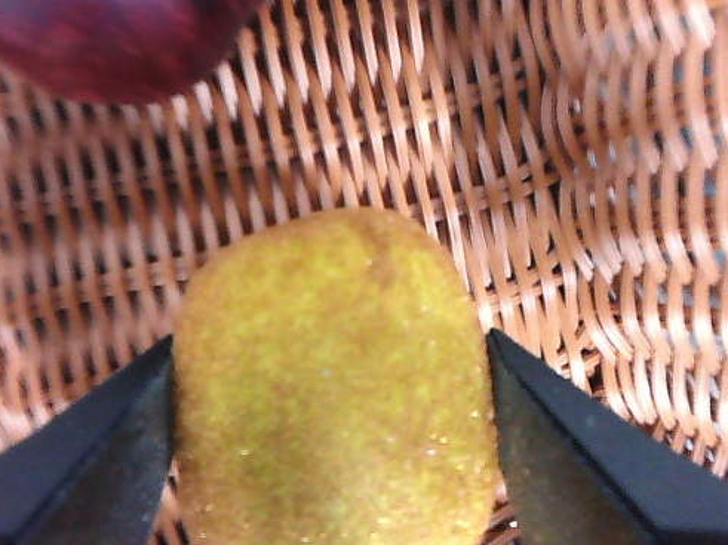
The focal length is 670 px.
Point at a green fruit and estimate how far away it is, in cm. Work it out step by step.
Pixel: (335, 403)
Opposite edges: (175, 376), (488, 376)
Size in the image = 488 - 175 = 313 px
Real size ≈ 4.9 cm
Depth = focal length · real size / size in the image = 670 · 4.9 / 313 = 10.5 cm
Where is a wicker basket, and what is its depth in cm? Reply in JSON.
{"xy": [567, 94], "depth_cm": 13.9}
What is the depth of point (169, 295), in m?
0.150
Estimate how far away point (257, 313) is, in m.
0.103
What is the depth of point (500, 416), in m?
0.109
